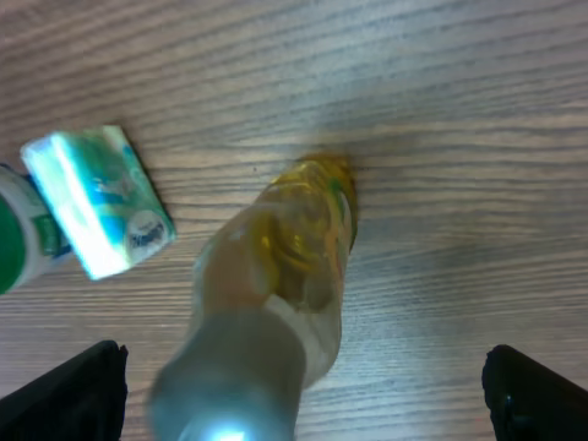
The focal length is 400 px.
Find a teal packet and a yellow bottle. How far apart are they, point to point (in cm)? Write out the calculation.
Teal packet: pixel (82, 164), depth ≈ 19.3 cm
Yellow bottle: pixel (260, 350), depth ≈ 8.2 cm
Gap across the image ≈ 11.6 cm
Depth gap = 19.3 − 8.2 = 11.1 cm
Distance = √(gap across the image² + depth gap²) = √(11.6² + 11.1²) = 16.1 cm
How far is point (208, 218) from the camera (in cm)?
24.3
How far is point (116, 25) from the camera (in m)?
0.217
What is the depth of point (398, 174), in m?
0.220
